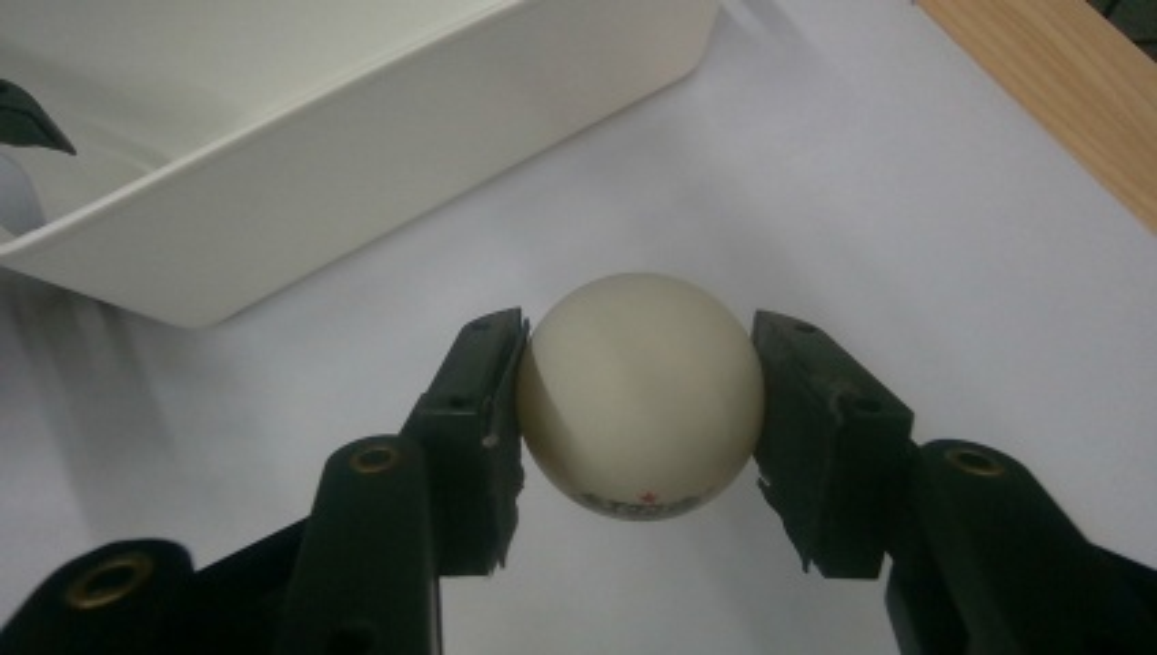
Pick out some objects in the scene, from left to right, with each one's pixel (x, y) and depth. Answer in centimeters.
white plastic bin: [236, 151]; 16.8 cm
wooden board: [1071, 69]; 29.0 cm

